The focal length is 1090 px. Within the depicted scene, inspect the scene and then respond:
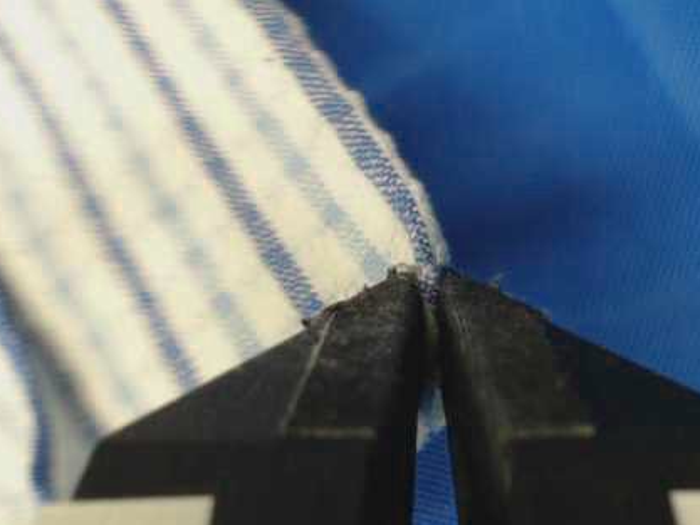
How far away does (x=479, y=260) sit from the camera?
8.21 inches

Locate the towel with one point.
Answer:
(83, 119)

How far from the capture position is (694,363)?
200 millimetres

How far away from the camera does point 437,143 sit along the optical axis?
0.214 meters

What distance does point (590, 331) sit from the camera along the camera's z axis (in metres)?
0.204

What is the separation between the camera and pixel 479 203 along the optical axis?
21.1 cm

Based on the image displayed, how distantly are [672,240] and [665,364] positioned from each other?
0.078ft

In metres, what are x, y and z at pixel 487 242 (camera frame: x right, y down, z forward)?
(0.027, -0.004, 0.209)

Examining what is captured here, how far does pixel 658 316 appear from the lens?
0.202 meters

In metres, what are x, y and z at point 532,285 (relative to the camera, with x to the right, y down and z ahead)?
(0.035, 0.004, 0.207)

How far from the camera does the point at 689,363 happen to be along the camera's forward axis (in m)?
0.201

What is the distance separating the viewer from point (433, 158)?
21.3 cm
